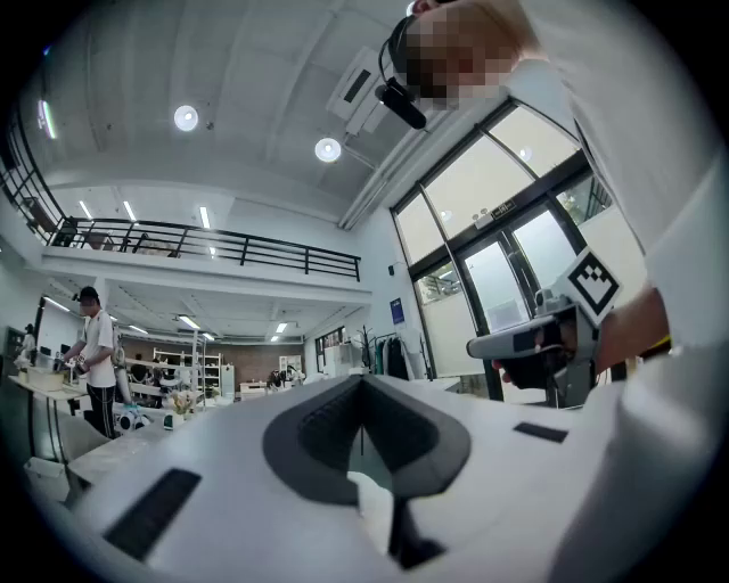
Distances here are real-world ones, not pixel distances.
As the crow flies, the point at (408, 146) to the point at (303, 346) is 8.2 m.
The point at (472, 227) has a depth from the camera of 2.3 m.
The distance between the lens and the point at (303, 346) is 7.5 m.
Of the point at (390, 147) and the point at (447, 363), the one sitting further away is the point at (390, 147).
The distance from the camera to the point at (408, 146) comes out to 2.9 m.
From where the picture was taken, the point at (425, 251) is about 3.2 m away.
